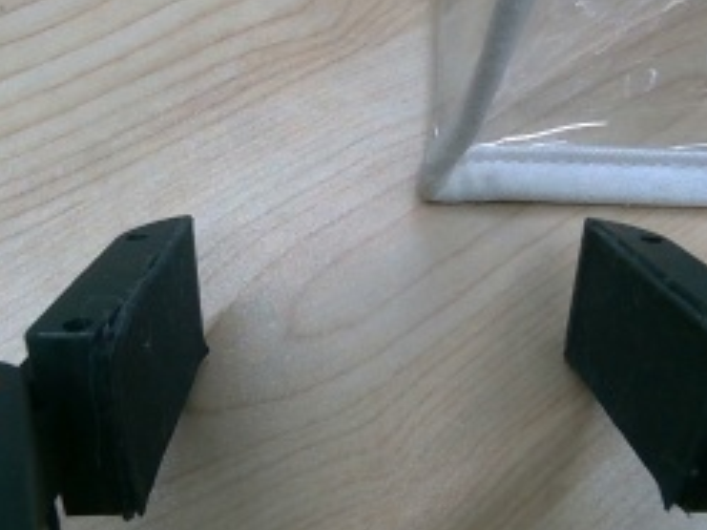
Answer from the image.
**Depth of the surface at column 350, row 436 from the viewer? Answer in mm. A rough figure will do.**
99

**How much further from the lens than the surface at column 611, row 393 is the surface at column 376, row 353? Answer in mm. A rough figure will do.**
23

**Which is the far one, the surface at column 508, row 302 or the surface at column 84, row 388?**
surface at column 508, row 302

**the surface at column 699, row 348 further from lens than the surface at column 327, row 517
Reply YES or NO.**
NO.

